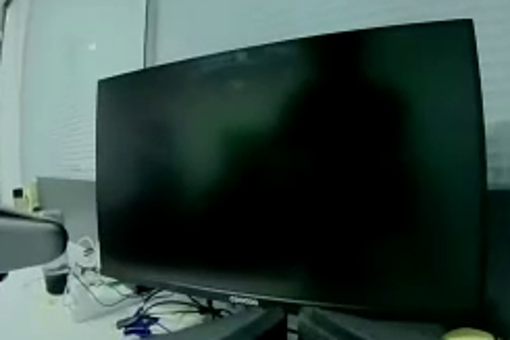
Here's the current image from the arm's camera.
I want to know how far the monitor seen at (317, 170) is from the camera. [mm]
About 363 mm
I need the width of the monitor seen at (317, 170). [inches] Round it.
About 13 in
